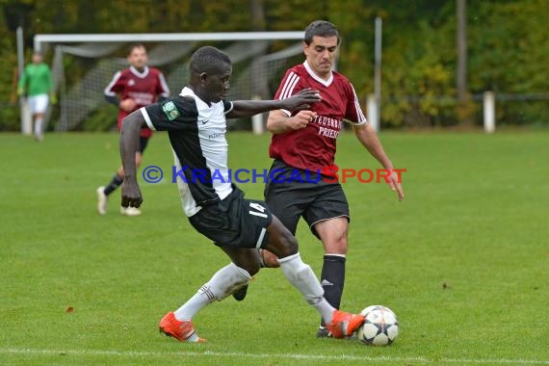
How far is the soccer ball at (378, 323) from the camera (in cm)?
1303.1
